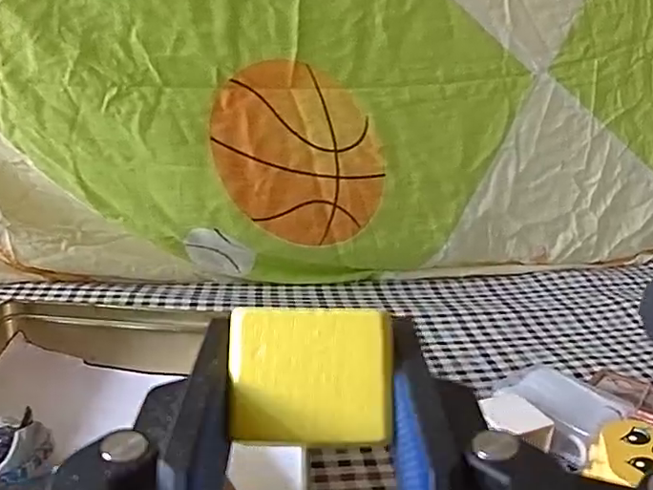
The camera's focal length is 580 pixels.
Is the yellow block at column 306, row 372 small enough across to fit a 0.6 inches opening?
No
